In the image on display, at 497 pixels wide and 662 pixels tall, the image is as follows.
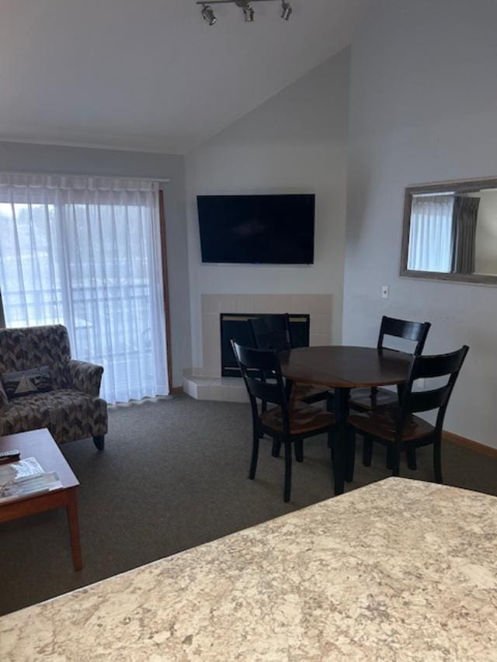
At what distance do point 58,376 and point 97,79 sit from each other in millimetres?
2267

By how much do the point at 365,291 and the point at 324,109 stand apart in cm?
168

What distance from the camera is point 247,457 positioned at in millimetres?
3568

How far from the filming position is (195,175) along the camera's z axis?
4.84 m

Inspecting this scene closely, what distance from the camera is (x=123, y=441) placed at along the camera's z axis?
12.8 ft

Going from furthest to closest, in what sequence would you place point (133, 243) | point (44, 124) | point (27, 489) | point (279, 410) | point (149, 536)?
point (133, 243), point (44, 124), point (279, 410), point (149, 536), point (27, 489)

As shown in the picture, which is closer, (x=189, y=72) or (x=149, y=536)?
(x=149, y=536)

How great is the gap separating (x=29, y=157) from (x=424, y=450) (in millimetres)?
3935

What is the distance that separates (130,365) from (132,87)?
2443 mm

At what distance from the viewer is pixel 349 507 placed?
119 cm

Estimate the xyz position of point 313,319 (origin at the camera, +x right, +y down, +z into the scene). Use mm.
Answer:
(632, -114, 4770)

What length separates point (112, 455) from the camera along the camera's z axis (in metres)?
3.66

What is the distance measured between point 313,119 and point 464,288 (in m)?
2.08

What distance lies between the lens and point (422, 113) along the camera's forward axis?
12.1 feet

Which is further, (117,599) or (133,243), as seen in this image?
(133,243)

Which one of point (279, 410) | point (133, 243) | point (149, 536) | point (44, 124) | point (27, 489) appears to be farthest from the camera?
point (133, 243)

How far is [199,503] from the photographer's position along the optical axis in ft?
9.73

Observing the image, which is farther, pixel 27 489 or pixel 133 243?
pixel 133 243

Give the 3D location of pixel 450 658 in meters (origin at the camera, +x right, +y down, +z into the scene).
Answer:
(0.31, 0.51, 0.75)

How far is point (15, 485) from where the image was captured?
2.27 meters

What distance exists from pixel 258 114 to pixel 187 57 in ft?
3.95

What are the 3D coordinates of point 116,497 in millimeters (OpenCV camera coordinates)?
(-825, 1041, 3064)

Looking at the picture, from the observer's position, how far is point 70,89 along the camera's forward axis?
11.4 feet
